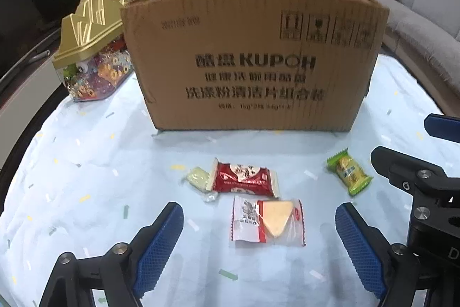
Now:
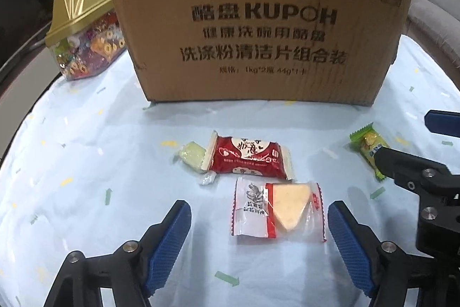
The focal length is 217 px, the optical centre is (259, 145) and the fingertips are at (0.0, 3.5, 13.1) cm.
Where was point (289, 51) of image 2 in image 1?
[276, 91]
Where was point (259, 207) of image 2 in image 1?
[252, 219]
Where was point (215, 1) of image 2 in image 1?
[215, 51]
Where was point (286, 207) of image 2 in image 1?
[273, 218]
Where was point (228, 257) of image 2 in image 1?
[229, 258]
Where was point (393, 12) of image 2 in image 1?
[364, 54]
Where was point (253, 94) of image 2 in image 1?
[247, 125]
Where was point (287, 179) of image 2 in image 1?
[274, 197]
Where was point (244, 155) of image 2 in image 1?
[240, 179]
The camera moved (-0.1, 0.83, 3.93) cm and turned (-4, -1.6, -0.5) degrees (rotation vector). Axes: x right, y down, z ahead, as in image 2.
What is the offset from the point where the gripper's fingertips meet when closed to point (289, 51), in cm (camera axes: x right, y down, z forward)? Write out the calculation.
Same point in image 1: (276, 91)
Lens distortion: too large to triangulate
Estimated depth: about 15.6 cm
Right of the camera: about 2.3 cm
Down from the camera: about -7.3 cm
From the fingertips = (right, down, depth) - fingertips = (2.3, -7.3, 15.6) - (0.0, 3.5, 13.1) = (2.3, -10.8, 2.5) cm
If I closed now, would that point be between the fingertips? no
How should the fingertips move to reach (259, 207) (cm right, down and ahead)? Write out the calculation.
Same point in image 1: (252, 219)
Lens distortion: small
Corrected for the turn = (252, 219) rotated by (4, 1.6, 0.5) degrees = (258, 202)
Parallax in y = 202 - 207 = -5 px, too small to triangulate
Estimated depth: about 13.2 cm
Right of the camera = (x - centre x) * depth / focal length = (259 - 259) * 13.2 / 217 = 0.0 cm
Down from the camera = (y - centre y) * depth / focal length = (207 - 145) * 13.2 / 217 = 3.8 cm
From the fingertips = (right, down, depth) - fingertips = (0.0, 3.8, 13.2) - (0.0, 3.5, 13.1) = (0.0, 0.3, 0.1) cm
If I closed now, would that point be between the fingertips? yes
